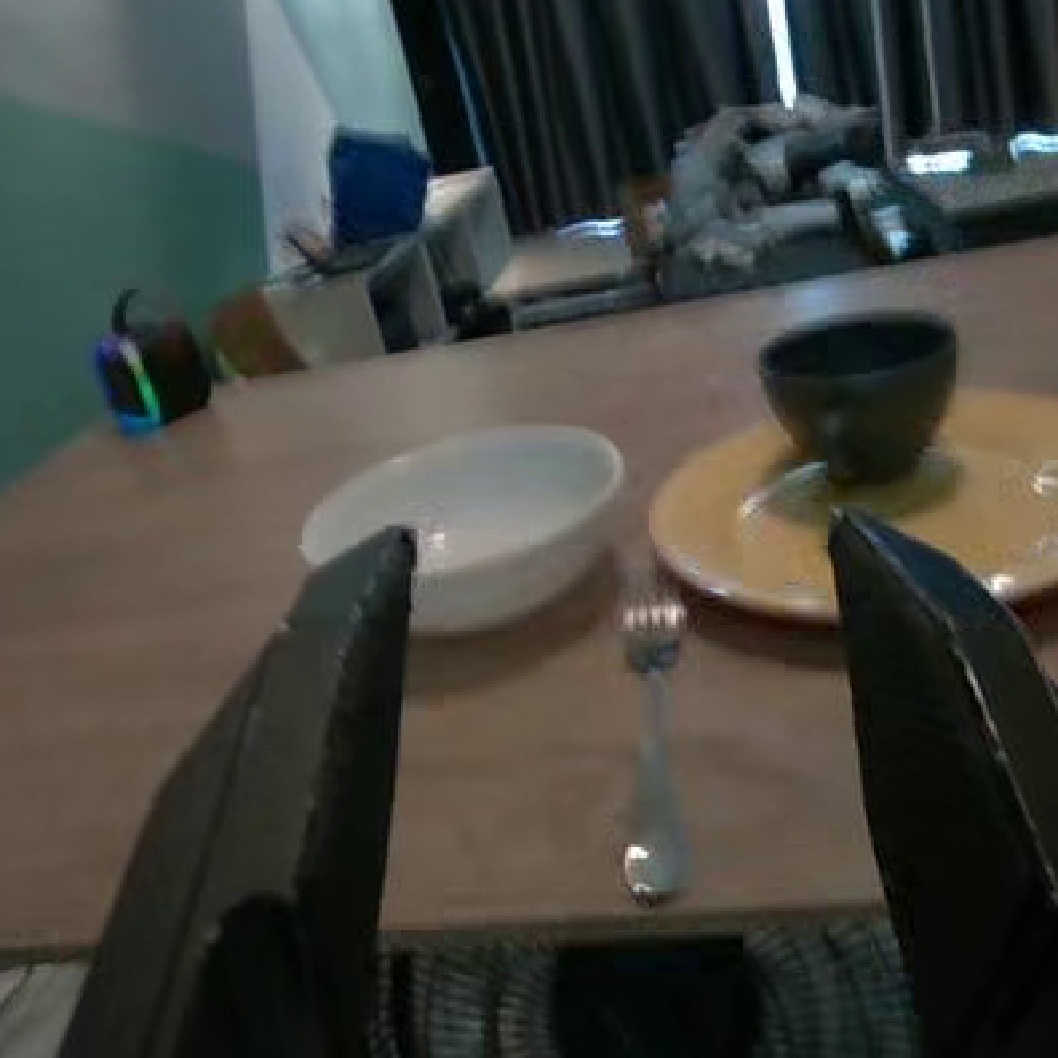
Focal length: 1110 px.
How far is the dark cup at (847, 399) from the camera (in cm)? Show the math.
Physical size ≈ 8.1 cm
Endpoints: (773, 405), (949, 391)
Size in pixels = √((949 - 773)² + (405 - 391)²) = 177 px
Depth = focal length × physical size / size in pixels = 1110 × 8.1 / 177 = 50.8 cm
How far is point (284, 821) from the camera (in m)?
0.071
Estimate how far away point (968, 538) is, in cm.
49.5
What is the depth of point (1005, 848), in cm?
7.3
